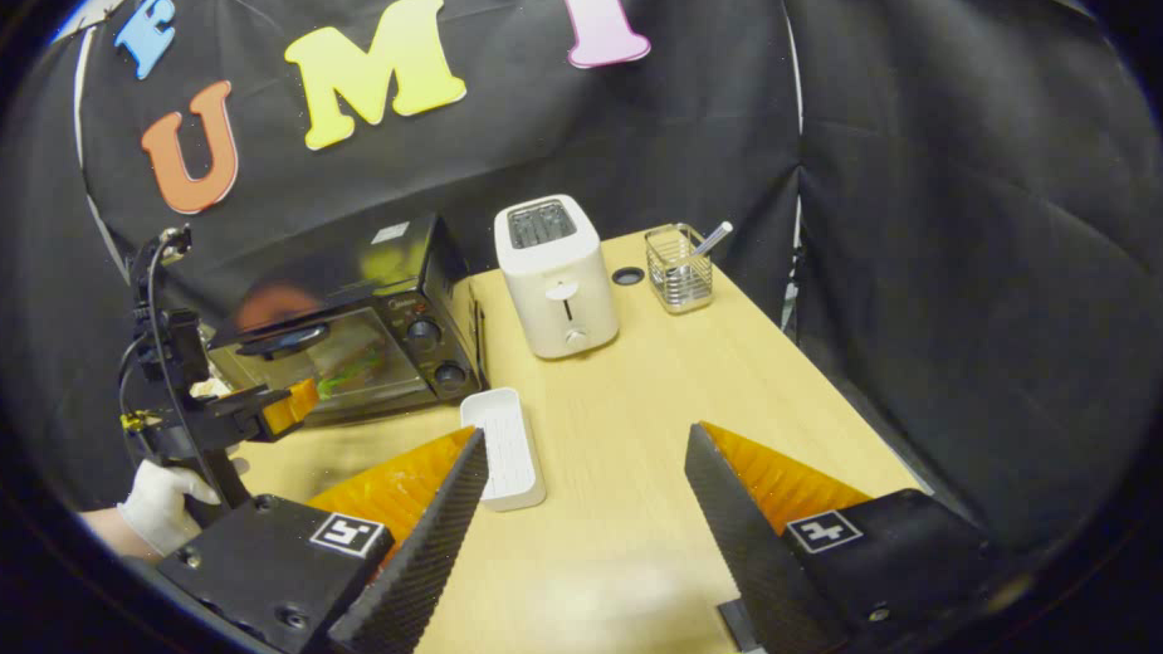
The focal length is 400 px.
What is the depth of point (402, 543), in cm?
6.7
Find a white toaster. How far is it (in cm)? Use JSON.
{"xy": [556, 277], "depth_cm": 46.4}
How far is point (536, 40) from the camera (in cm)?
65.9
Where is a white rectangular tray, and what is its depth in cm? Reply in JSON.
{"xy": [507, 432], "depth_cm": 41.7}
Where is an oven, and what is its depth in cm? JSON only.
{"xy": [340, 336], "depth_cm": 39.6}
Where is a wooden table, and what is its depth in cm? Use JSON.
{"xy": [666, 405], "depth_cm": 42.4}
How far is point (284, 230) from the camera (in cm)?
73.9
